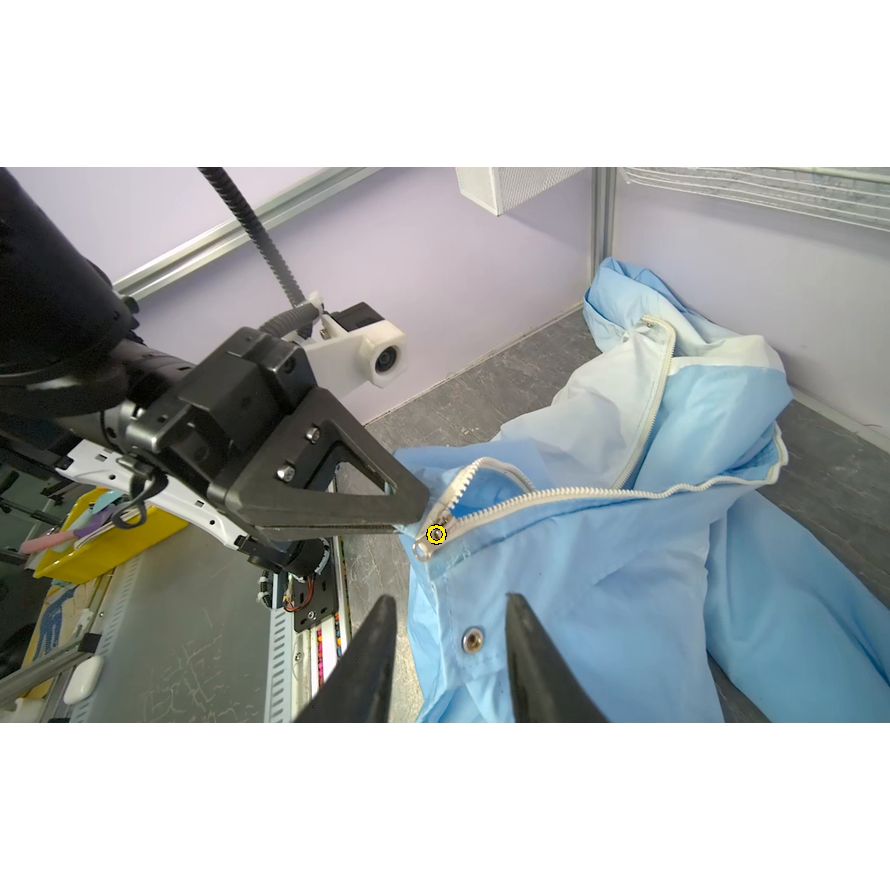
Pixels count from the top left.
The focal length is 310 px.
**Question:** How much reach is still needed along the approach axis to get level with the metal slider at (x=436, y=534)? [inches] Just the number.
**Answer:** 2.0

